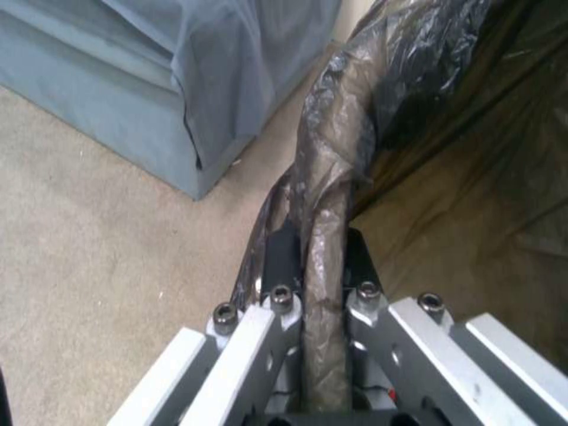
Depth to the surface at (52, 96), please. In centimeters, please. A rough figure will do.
62 cm
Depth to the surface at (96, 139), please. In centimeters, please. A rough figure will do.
64 cm
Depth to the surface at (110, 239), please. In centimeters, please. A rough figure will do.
52 cm
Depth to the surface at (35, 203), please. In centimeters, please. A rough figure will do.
54 cm
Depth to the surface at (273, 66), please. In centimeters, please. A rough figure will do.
53 cm
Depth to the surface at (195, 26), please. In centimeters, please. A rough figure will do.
34 cm
